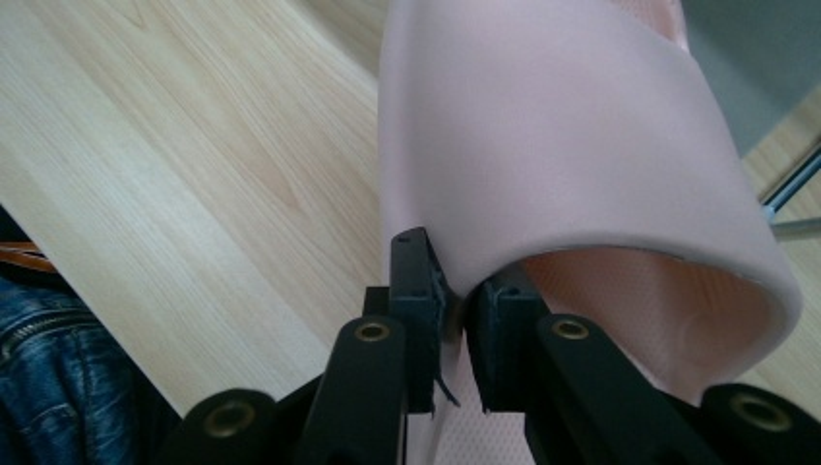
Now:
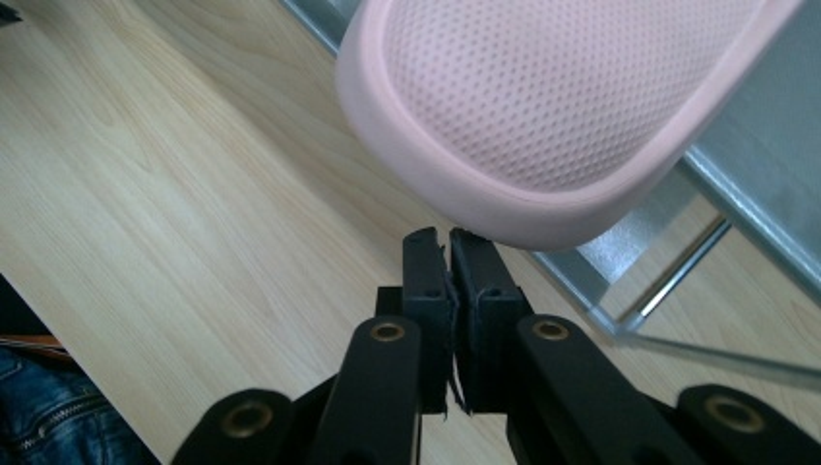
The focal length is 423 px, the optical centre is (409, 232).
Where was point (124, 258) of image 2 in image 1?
[110, 131]
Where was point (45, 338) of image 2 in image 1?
[18, 243]
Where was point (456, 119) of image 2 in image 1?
out of view
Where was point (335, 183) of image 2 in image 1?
[377, 45]
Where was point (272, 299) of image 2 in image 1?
[295, 185]
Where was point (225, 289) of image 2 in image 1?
[236, 171]
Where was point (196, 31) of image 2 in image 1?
out of view
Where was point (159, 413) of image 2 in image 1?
[151, 323]
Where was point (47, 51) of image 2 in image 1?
out of view
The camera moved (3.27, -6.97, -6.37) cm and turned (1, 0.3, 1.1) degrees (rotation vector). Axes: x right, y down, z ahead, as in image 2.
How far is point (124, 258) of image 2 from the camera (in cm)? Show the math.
Match in image 1: (110, 131)
Lens distortion: small
Without the rotation = (110, 131) rotated by (-1, -0.3, -1.1) degrees = (106, 144)
Disparity in y = 144 - 258 = -114 px
Pixels from centre = 144 - 232 = -88 px
Depth = (focal length * move down - pixels from centre * move ahead) / disparity = (423 * (-6.97) - (-88) * (-6.37)) / (-114) = (-2948.31 - 560.56) / (-114) = -3508.87 / (-114) = 30.8 cm
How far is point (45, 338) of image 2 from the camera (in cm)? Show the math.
Match in image 1: (18, 243)
Lens distortion: small
Without the rotation = (18, 243) rotated by (-1, -0.3, -1.1) degrees = (14, 258)
Disparity in y = 258 - 338 = -80 px
Pixels from centre = 258 - 232 = 26 px
Depth = (focal length * move down - pixels from centre * move ahead) / disparity = (423 * (-6.97) - 26 * (-6.37)) / (-80) = (-2948.31 - (-165.62)) / (-80) = -2782.69 / (-80) = 34.8 cm
